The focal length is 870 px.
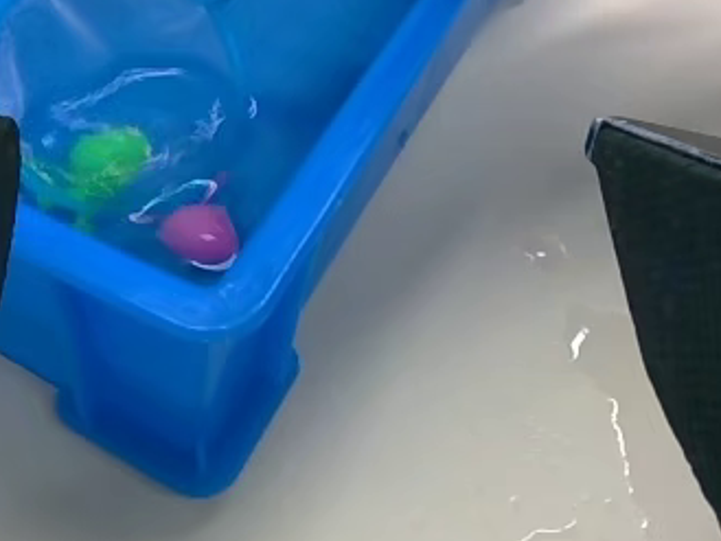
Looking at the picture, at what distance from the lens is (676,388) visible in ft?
0.29

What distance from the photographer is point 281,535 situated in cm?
20.3

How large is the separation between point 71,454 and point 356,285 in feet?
0.29

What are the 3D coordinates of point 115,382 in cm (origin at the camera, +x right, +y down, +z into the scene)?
(-5.3, 2.4, 18.2)

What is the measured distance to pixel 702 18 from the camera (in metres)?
0.36

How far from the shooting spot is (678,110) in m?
0.32

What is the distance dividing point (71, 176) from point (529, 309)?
0.13 metres

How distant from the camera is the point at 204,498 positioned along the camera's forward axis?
0.20 meters

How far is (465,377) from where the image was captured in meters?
0.24

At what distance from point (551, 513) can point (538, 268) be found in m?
0.07

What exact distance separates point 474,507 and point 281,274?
0.10 m

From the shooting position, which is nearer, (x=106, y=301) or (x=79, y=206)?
(x=106, y=301)

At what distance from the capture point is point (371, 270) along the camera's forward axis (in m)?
0.25

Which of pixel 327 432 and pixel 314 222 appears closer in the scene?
pixel 314 222

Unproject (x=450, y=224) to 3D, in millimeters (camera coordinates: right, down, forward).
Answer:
(26, -14, 265)

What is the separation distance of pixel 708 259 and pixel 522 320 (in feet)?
0.56

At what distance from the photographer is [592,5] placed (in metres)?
0.35

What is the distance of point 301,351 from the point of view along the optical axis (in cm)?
23.0

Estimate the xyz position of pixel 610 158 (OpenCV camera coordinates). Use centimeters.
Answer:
(2.8, -1.3, 10.0)

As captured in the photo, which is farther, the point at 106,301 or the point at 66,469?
the point at 66,469

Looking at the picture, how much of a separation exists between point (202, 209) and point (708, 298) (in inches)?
6.45
